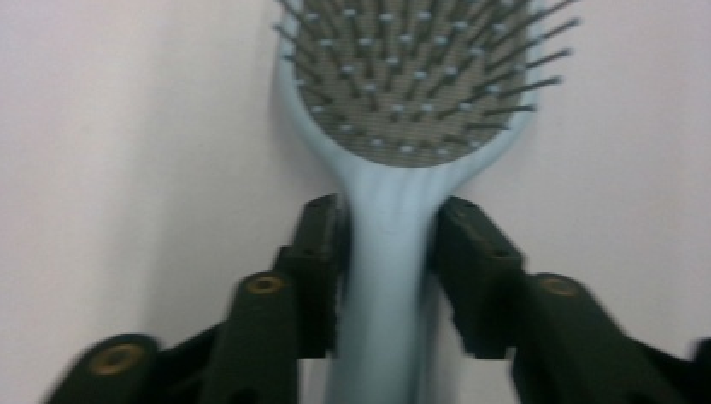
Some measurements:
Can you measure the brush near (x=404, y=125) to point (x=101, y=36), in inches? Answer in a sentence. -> Point (x=101, y=36) lies at a distance from the brush near (x=404, y=125) of about 4.3 inches.
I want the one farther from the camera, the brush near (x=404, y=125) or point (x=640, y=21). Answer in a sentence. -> Of the brush near (x=404, y=125) and point (x=640, y=21), the more remote from the camera is point (x=640, y=21).
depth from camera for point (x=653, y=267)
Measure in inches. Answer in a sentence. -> The distance between the lens and point (x=653, y=267) is 4.3 inches.
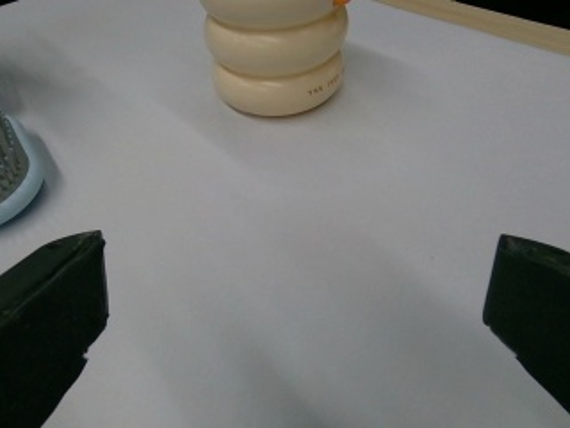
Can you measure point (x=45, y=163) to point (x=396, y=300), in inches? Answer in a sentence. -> Point (x=396, y=300) lies at a distance from point (x=45, y=163) of about 10.0 inches.
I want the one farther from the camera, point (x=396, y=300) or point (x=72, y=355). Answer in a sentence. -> Of point (x=396, y=300) and point (x=72, y=355), the more remote from the camera is point (x=396, y=300).
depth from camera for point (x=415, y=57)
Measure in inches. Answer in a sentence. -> The distance between the lens and point (x=415, y=57) is 13.3 inches.
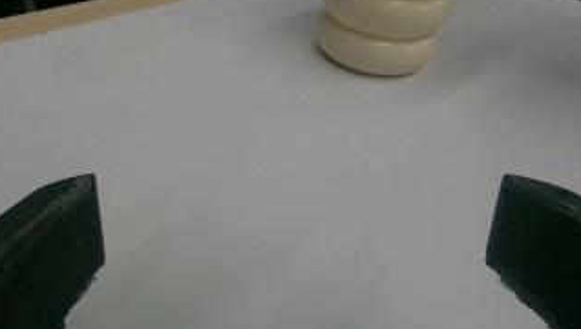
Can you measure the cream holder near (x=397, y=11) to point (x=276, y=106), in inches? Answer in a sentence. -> Point (x=276, y=106) lies at a distance from the cream holder near (x=397, y=11) of about 4.4 inches.
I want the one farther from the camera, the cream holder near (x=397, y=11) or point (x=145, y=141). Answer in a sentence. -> Of the cream holder near (x=397, y=11) and point (x=145, y=141), the more remote from the camera is the cream holder near (x=397, y=11).
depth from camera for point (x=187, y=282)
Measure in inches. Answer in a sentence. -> The distance between the lens and point (x=187, y=282) is 6.9 inches.
